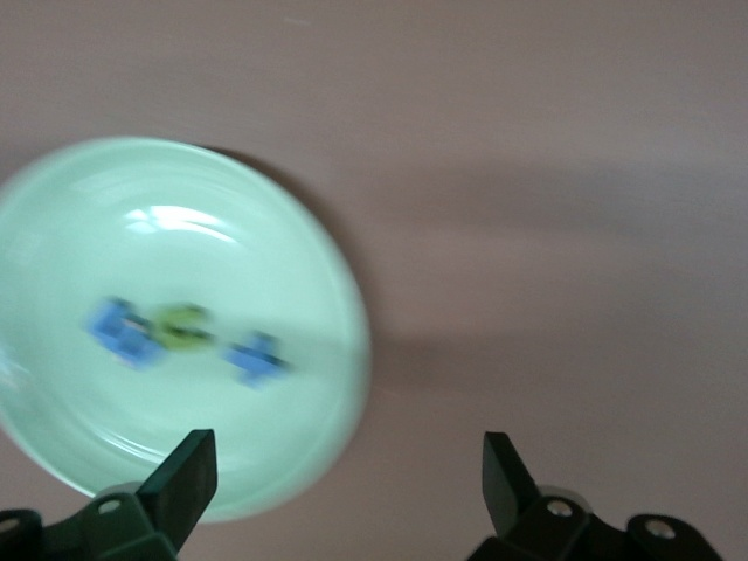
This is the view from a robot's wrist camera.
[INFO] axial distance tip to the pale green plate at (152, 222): 3.0 inches
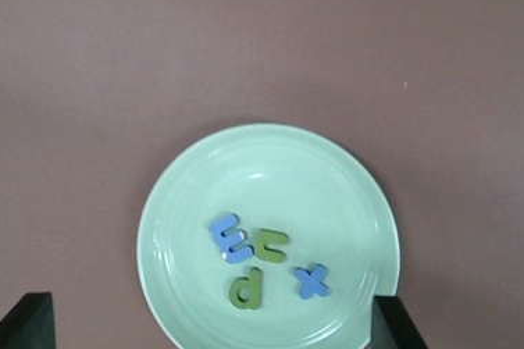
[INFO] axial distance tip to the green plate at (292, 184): 10.4 inches
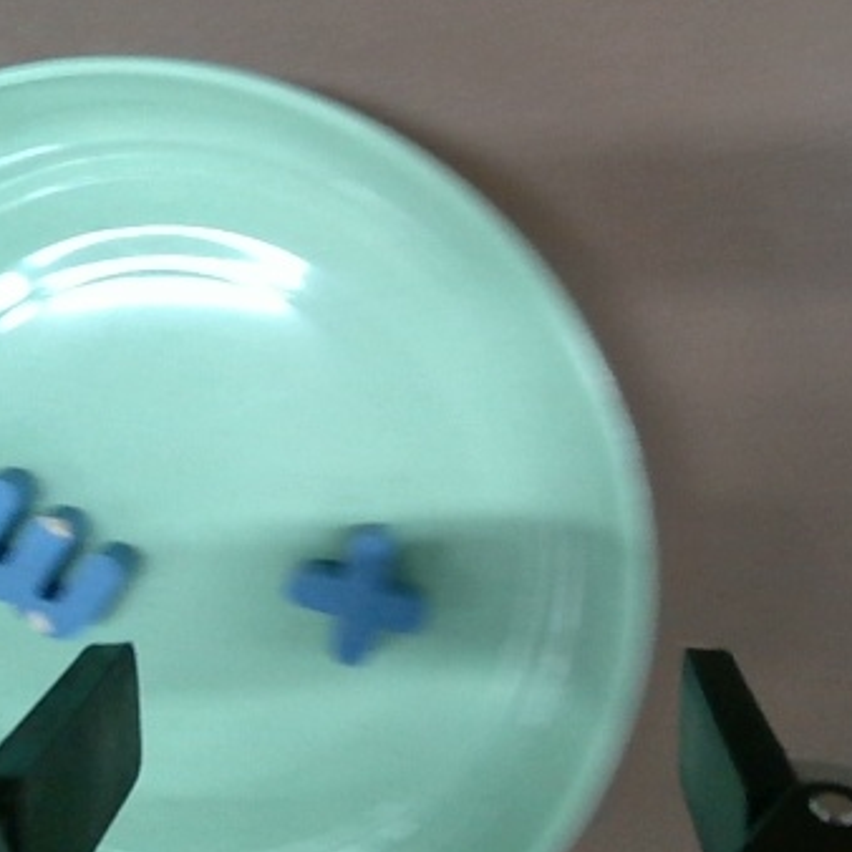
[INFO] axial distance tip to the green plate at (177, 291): 1.8 inches
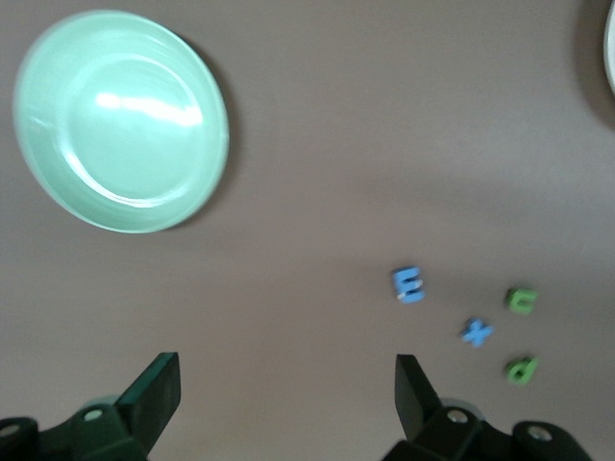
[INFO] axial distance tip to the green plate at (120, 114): 8.4 inches
